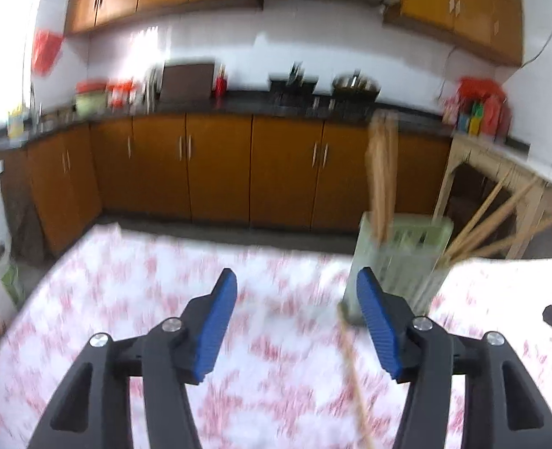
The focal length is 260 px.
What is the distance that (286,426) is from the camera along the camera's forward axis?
0.693 ft

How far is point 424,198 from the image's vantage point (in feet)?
4.783

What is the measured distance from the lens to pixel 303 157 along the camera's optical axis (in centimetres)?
139.1

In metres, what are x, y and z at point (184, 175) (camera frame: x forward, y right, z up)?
(1.486, -0.549, 0.288)

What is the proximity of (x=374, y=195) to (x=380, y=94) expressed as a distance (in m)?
1.832

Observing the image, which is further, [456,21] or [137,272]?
[456,21]

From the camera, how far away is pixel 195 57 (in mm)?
1610

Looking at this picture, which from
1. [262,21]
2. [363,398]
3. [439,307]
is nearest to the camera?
[363,398]

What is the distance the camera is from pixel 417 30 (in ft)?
4.163

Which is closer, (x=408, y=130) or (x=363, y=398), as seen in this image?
(x=363, y=398)

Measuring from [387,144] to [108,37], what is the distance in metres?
2.574

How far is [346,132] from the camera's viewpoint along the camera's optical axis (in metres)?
1.299

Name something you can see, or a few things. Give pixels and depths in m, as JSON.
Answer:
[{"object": "green perforated holder", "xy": [401, 260], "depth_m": 0.258}]

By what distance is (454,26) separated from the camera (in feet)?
3.331

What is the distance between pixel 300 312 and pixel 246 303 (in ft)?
0.251

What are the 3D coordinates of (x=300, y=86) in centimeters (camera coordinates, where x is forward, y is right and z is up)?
(135.1, 13.0, 79.0)

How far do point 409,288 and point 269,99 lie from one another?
1.655 m

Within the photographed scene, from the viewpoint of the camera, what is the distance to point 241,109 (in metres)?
1.308
